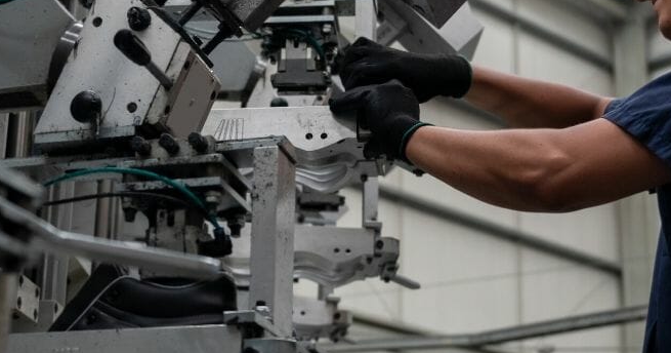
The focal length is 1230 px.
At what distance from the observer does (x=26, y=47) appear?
171 centimetres

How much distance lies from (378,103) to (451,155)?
16cm

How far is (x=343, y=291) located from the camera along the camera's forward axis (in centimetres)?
720

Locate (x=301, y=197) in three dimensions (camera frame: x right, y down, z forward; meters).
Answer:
(-0.09, 0.05, 3.17)

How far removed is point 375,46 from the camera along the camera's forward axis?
1773 mm

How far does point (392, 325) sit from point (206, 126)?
211 inches

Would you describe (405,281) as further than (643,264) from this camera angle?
No

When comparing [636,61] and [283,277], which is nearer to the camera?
[283,277]

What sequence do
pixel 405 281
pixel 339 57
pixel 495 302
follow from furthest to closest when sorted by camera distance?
pixel 495 302 > pixel 405 281 > pixel 339 57

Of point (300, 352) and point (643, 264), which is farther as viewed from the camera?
point (643, 264)

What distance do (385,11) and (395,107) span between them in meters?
1.32

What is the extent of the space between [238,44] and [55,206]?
76 cm

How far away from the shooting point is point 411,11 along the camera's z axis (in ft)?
9.25

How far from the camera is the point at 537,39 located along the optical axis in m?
8.81

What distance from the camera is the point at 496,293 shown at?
8.01 meters

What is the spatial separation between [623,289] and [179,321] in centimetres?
782

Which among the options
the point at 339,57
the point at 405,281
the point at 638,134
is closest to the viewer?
the point at 638,134

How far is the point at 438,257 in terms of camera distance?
7664 mm

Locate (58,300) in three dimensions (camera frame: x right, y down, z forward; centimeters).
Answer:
(-49, 22, 221)

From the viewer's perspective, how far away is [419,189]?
7506 millimetres

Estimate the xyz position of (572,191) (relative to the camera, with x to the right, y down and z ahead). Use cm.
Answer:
(26, 2, 132)

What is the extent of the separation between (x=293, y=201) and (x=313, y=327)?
6.59 ft

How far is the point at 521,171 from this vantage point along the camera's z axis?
1.35 metres
